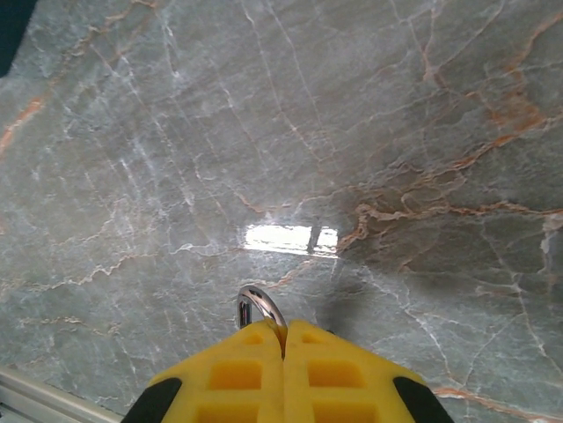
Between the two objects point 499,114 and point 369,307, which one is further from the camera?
point 369,307

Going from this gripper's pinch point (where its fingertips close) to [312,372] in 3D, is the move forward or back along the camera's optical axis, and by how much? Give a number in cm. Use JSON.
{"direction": "back", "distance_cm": 2.1}

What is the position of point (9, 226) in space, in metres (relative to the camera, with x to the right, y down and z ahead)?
(-0.167, 0.011, 0.206)

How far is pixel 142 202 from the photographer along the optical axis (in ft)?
0.49

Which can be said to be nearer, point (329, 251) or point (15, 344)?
point (329, 251)

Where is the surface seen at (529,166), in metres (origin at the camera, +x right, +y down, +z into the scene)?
(0.060, -0.010, 0.084)

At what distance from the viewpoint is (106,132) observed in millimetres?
144

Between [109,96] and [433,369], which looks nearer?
[433,369]

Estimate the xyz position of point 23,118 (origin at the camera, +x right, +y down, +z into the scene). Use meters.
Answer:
(-0.128, -0.044, 0.166)

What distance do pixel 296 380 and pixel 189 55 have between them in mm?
104

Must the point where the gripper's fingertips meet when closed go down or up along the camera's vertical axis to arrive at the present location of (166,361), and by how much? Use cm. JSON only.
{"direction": "down", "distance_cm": 4.4}

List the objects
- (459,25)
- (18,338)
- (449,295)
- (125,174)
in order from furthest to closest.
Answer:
(18,338), (125,174), (449,295), (459,25)

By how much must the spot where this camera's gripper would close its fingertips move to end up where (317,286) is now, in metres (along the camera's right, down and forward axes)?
(0.011, -0.007, 0.029)

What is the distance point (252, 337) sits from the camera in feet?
0.27

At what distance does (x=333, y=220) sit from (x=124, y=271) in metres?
0.12

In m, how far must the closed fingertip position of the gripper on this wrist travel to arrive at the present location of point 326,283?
0.03

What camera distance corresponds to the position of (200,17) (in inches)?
4.32

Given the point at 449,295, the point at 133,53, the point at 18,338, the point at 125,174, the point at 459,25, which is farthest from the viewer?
the point at 18,338

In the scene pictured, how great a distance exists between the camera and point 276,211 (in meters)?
0.12

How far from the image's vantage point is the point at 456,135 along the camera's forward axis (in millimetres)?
89

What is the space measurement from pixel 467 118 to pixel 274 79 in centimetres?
5.6

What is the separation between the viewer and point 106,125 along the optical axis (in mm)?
143

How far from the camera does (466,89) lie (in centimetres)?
8.5

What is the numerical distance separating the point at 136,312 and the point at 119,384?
0.07 meters

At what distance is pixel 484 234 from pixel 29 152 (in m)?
0.20

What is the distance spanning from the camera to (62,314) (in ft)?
0.69
